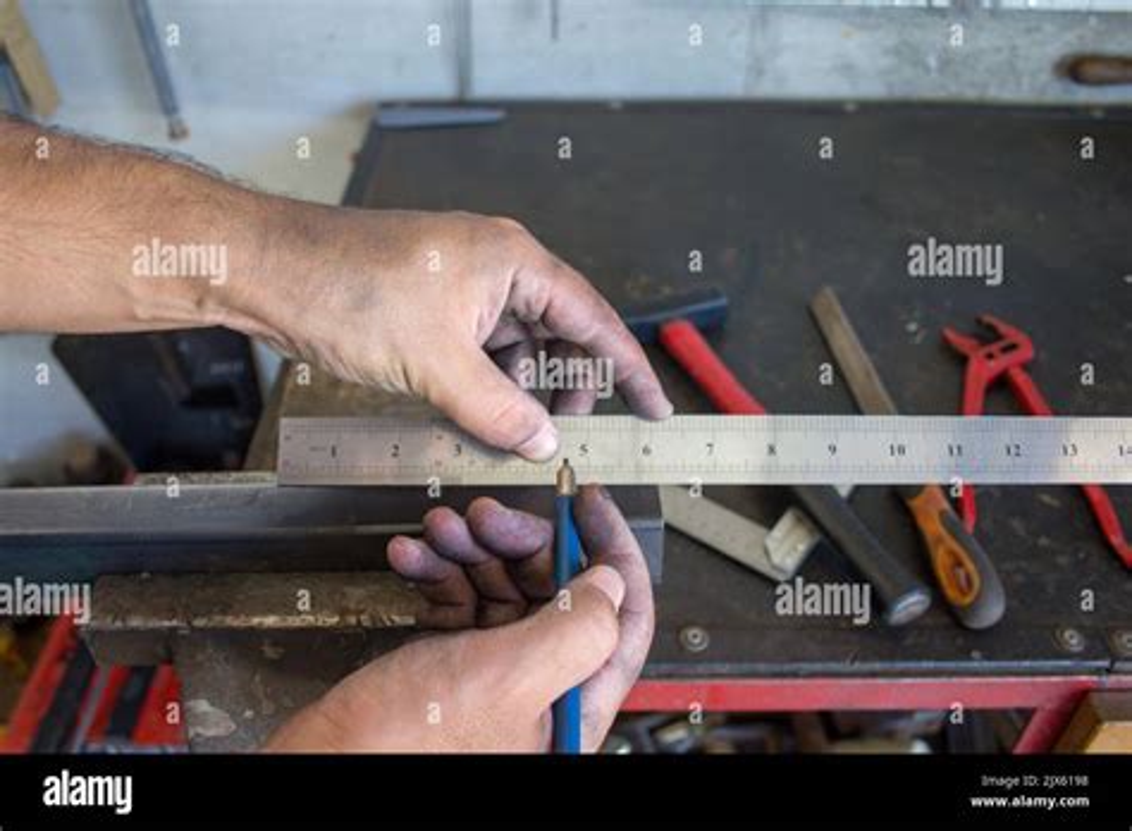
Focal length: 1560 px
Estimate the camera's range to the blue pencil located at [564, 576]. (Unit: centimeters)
65.7 cm
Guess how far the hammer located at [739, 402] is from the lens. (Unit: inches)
32.0 in
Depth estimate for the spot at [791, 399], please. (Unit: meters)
0.840 m
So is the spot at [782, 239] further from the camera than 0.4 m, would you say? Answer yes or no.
yes
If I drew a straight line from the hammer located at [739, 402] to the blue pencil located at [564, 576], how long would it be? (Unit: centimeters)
19.5 cm
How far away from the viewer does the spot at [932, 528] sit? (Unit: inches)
30.1 in
